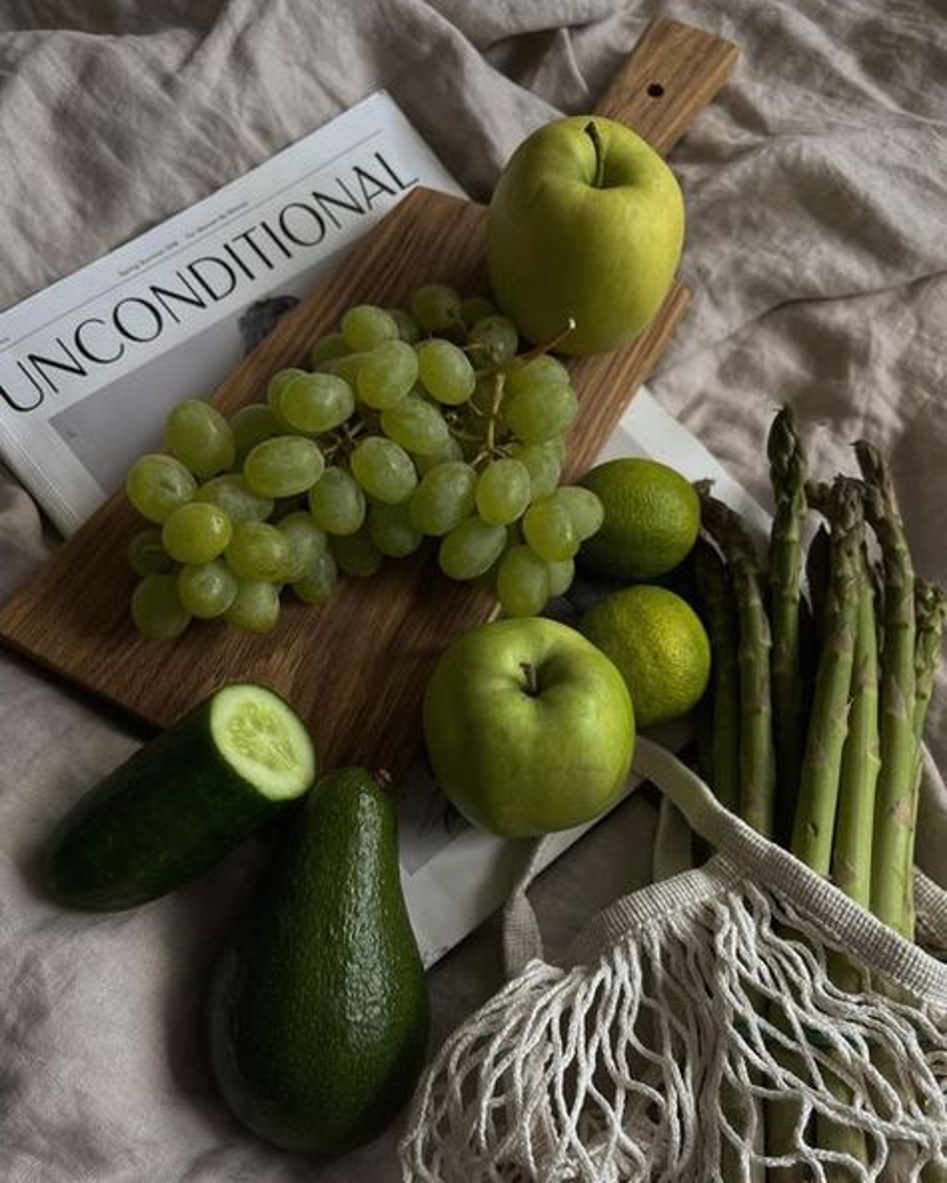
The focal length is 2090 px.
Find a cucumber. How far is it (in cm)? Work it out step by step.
Position in the image: (182, 800)
Opposite edges: (52, 894), (296, 716)
Apparent size = sqrt((296 - 52)^2 + (894 - 716)^2) = 302 px
True size: about 9.9 cm
Distance = focal length * true size / apparent size = 2090 * 9.9 / 302 = 68.5 cm
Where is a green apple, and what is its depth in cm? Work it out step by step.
Position in the image: (584, 234)
Opposite edges: (572, 352), (596, 116)
Apparent size = sqrt((596 - 572)^2 + (352 - 116)^2) = 237 px
True size: about 8.7 cm
Distance = focal length * true size / apparent size = 2090 * 8.7 / 237 = 76.7 cm
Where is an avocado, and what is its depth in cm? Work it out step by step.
Position in the image: (322, 980)
Opposite edges: (306, 1152), (350, 768)
Apparent size = sqrt((350 - 306)^2 + (1152 - 768)^2) = 387 px
True size: about 12.5 cm
Distance = focal length * true size / apparent size = 2090 * 12.5 / 387 = 67.5 cm
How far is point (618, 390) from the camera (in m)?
0.810
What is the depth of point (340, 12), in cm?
85.3
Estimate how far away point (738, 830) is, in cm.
70.6
